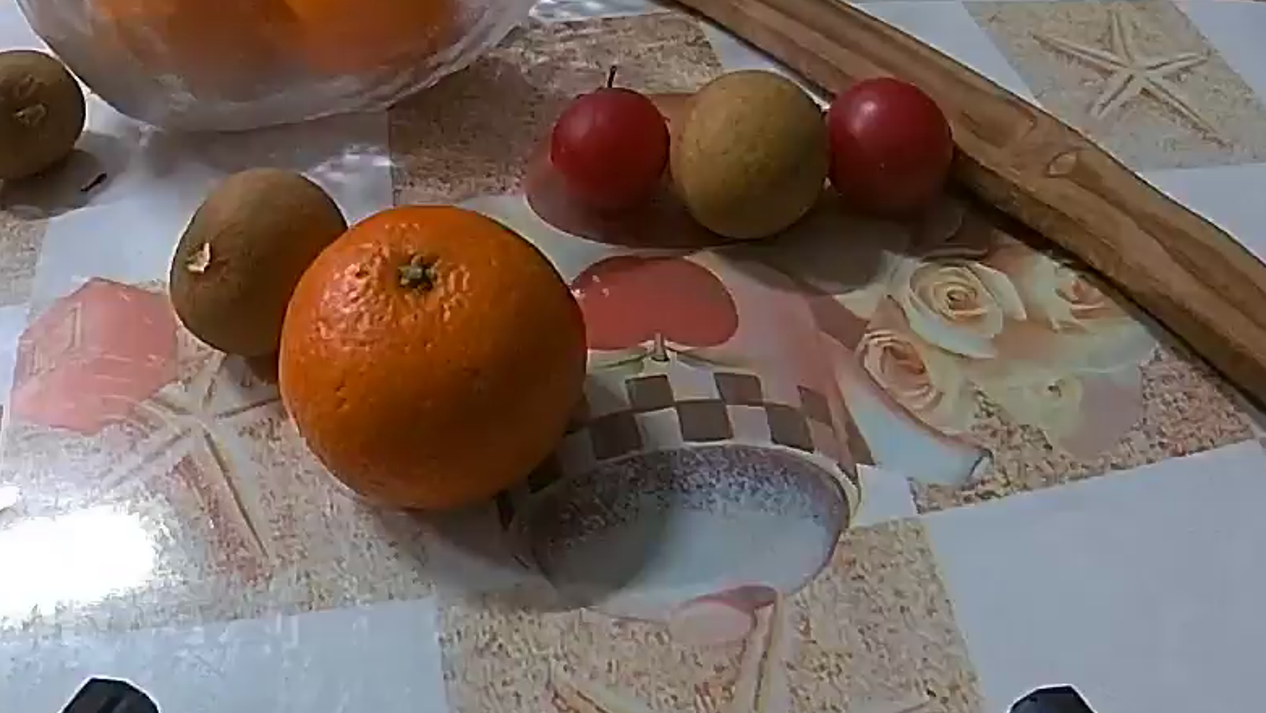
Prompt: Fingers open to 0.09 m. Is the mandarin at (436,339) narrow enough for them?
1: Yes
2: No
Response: 1

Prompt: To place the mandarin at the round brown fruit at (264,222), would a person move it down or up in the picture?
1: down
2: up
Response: 2

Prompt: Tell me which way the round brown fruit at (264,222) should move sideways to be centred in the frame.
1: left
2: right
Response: 2

